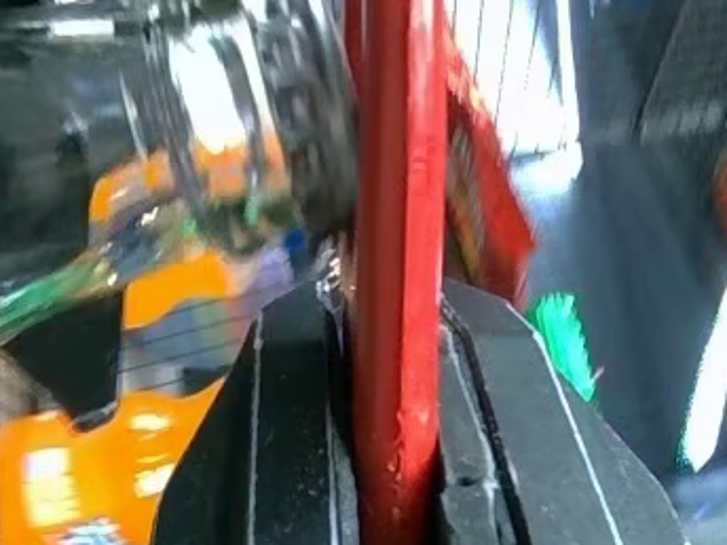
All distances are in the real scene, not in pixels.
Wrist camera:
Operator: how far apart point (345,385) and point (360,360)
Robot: 0.4 in
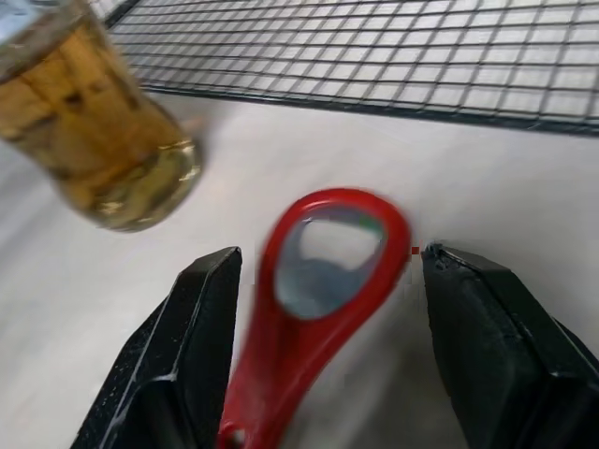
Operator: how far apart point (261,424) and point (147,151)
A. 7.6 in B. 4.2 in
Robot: B. 4.2 in
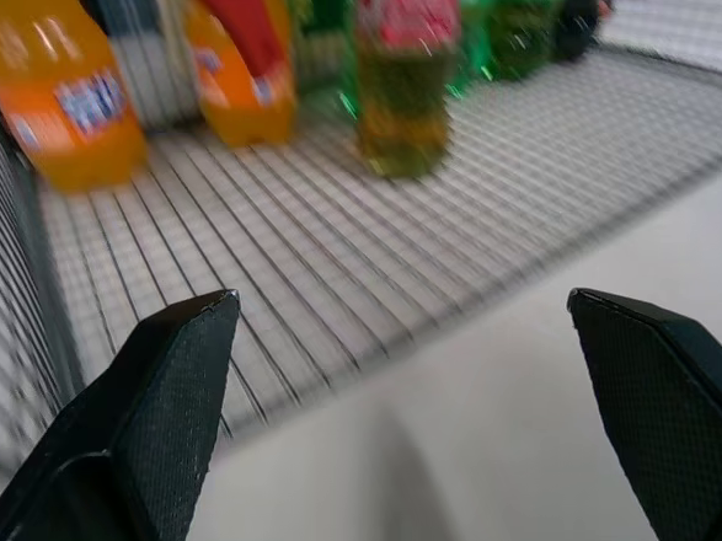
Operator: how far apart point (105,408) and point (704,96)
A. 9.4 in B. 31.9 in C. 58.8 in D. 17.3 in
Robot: D. 17.3 in
